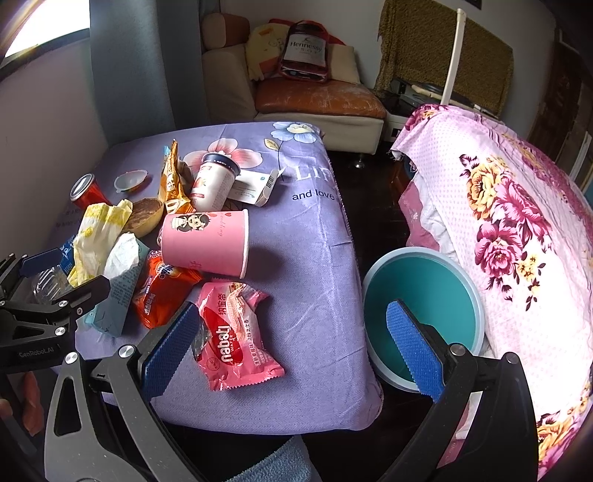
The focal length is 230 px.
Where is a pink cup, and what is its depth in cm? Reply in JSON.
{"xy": [202, 241], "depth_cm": 19.8}
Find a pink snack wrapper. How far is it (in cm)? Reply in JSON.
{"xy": [233, 359], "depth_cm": 17.9}
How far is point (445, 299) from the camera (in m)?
0.352
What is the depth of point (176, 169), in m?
0.248
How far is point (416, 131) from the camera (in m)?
0.560
